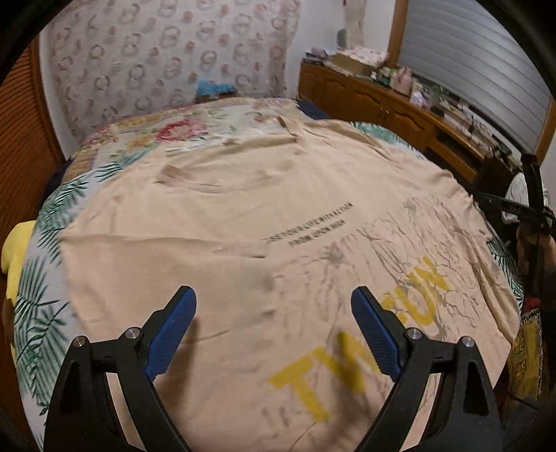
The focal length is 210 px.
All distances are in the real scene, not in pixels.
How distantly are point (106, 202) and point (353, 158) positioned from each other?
1.039 feet

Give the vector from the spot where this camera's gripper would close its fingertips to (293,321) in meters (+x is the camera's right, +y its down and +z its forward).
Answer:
(0.014, 0.022, 0.001)

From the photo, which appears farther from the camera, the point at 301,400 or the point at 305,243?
the point at 305,243

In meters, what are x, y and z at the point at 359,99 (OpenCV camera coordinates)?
(0.660, -1.033, 1.308)

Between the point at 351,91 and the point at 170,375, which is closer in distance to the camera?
the point at 170,375

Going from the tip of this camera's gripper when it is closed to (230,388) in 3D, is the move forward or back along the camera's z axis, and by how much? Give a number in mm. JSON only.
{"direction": "back", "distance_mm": 30}

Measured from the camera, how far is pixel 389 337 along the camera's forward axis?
0.227 ft

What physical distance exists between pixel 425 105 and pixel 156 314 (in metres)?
1.76

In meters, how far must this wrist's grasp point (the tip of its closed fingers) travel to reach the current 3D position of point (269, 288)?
0.01

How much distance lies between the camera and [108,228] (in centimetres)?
16.3

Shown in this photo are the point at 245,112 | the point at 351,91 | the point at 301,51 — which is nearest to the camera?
the point at 245,112

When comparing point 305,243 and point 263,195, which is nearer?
point 305,243

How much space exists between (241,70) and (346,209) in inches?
77.88

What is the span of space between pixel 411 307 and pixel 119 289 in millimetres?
229

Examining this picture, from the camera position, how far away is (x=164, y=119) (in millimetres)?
955

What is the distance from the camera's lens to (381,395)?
0.10m

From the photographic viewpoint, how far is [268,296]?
14.2cm

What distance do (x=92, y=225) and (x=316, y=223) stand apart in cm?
22.3

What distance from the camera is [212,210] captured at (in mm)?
187

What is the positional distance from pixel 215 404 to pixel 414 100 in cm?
172.2

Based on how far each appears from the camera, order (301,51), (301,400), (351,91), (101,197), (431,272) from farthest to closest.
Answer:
(301,51)
(351,91)
(101,197)
(431,272)
(301,400)

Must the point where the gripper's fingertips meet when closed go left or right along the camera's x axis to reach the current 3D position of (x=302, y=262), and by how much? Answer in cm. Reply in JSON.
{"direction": "right", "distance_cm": 2.3}

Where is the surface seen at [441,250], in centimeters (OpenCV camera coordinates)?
(18.3, 1.7, 18.1)

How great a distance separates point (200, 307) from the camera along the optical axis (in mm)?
131

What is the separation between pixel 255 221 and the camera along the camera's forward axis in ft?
0.60

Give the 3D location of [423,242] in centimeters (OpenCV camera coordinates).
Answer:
(15.8, 0.8, 18.5)

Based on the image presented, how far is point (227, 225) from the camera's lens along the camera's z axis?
177 millimetres
